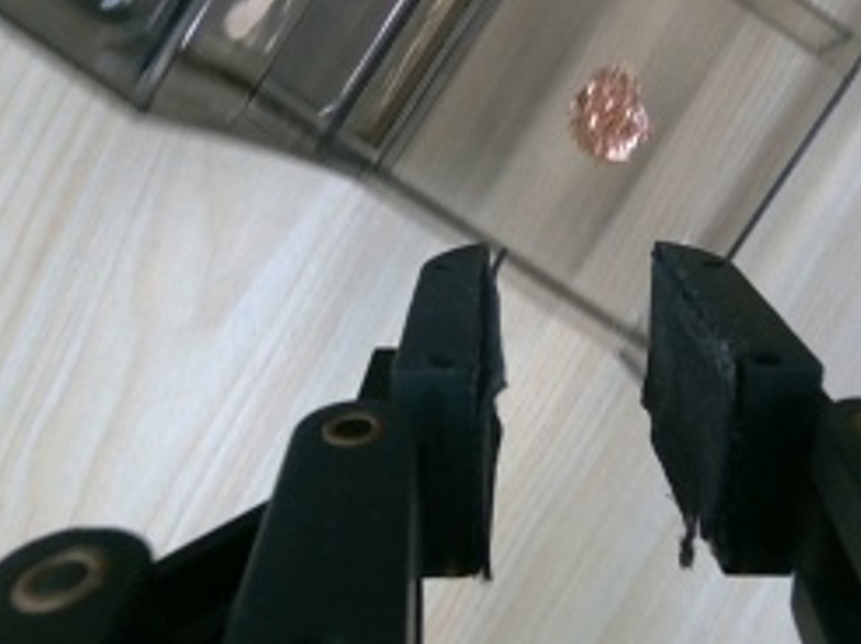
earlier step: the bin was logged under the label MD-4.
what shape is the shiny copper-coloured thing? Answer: roughly round
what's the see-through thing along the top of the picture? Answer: it's a clear plastic container with divided compartments.
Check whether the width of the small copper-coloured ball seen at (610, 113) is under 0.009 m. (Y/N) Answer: N
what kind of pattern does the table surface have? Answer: it has a pale, streaky wood grain pattern.
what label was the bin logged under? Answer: it was MD-4
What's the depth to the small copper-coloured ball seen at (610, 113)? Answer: 0.20 m
